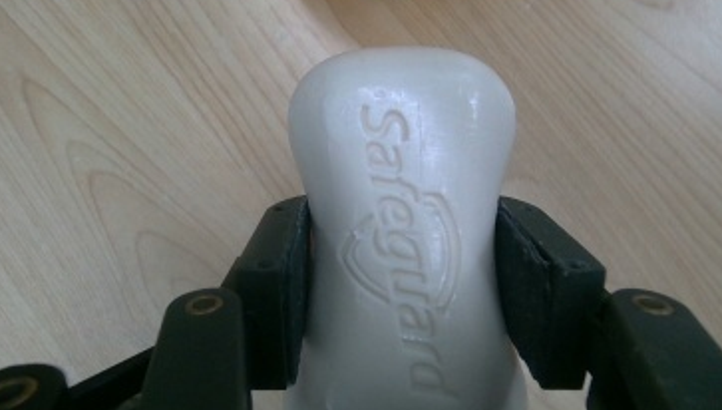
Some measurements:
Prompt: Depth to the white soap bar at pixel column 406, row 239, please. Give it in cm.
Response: That's 7.9 centimeters.

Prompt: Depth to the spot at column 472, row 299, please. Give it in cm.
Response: That's 8.1 centimeters.

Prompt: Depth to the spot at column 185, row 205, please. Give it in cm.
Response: That's 16.3 centimeters.

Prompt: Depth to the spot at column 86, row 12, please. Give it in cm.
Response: That's 17.2 centimeters.

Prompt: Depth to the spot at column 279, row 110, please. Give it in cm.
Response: That's 16.8 centimeters.

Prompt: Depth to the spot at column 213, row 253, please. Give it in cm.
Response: That's 16.1 centimeters.

